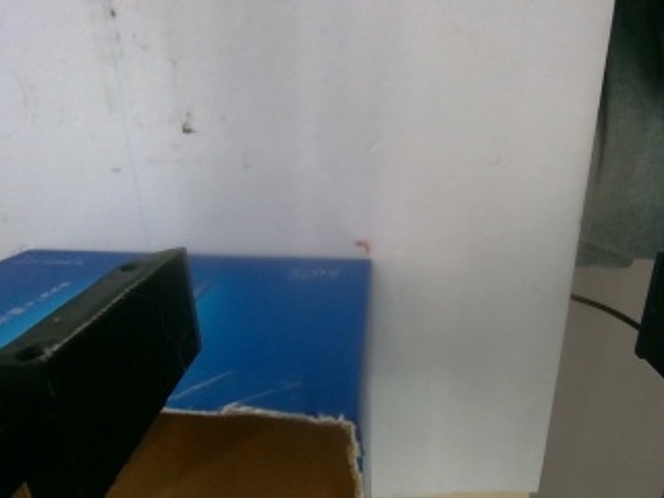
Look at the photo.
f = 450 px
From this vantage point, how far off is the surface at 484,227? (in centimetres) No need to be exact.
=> Approx. 29 centimeters.
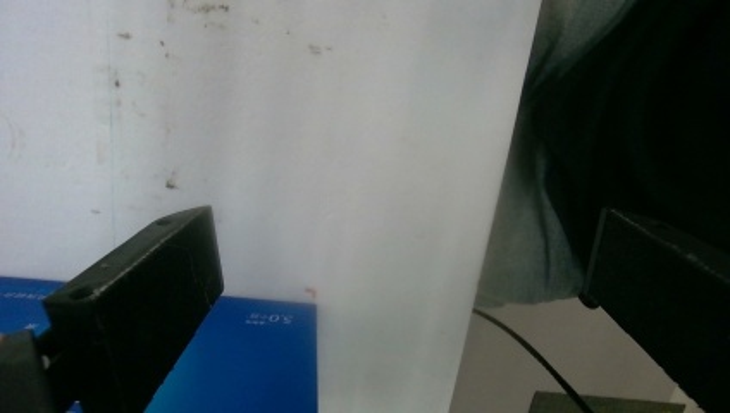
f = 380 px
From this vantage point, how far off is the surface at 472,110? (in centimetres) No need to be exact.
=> Approx. 29 centimeters.
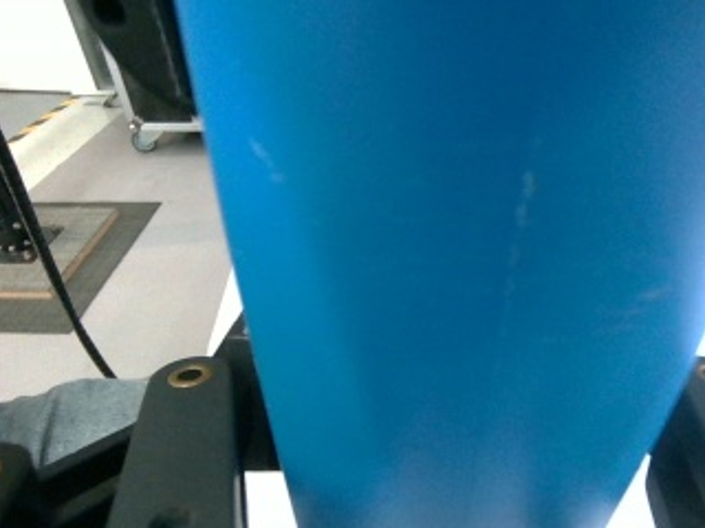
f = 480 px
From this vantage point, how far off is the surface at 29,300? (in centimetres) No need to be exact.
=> Approx. 127 centimeters.
